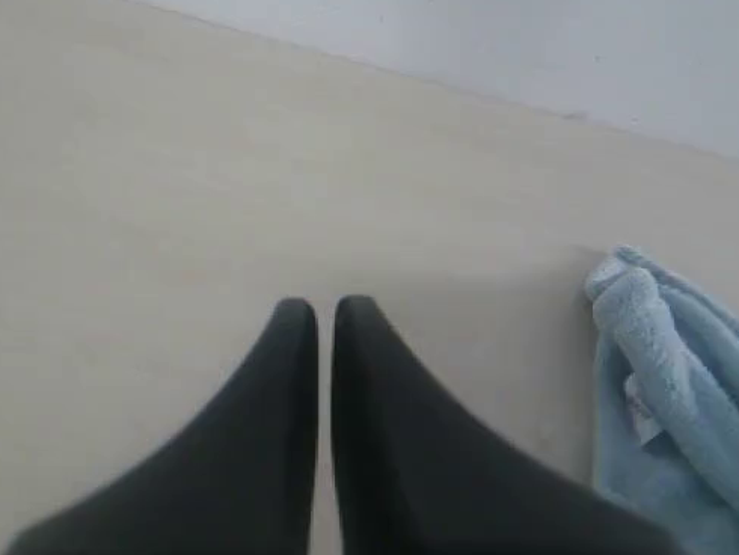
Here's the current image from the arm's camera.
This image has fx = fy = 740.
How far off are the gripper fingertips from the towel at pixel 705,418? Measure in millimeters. 337
